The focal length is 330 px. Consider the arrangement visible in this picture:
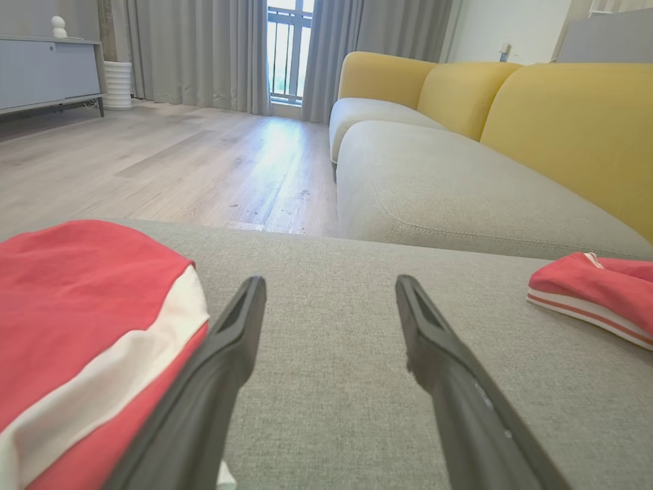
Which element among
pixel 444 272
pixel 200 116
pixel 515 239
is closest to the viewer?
pixel 444 272

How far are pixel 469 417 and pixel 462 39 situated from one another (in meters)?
3.325

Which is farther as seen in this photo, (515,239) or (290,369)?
(515,239)

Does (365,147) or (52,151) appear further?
(52,151)

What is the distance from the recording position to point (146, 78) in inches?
129.55

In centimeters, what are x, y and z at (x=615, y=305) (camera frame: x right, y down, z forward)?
(21.4, 4.5, 23.6)

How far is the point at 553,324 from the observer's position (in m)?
0.257

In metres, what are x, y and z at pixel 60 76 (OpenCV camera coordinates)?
(-1.608, -1.022, 1.993)

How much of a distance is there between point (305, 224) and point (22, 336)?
114.8cm

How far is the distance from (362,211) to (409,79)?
2221mm

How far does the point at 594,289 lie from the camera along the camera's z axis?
24.5cm

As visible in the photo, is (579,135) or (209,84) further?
(209,84)

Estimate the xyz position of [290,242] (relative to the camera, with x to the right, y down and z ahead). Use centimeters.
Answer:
(-3.8, -0.2, 34.8)

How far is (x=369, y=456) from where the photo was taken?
15.1cm

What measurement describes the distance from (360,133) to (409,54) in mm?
2549

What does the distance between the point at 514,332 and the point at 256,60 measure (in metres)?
3.635

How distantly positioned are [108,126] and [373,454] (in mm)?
2722

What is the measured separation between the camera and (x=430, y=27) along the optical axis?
3.130 m

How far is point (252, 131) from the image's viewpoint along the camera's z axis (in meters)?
2.645

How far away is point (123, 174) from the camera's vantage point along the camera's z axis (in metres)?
1.488

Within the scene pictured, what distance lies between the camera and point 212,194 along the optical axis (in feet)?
4.641

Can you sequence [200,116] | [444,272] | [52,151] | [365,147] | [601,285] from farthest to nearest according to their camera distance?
1. [200,116]
2. [52,151]
3. [365,147]
4. [444,272]
5. [601,285]

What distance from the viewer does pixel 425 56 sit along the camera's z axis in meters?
3.232
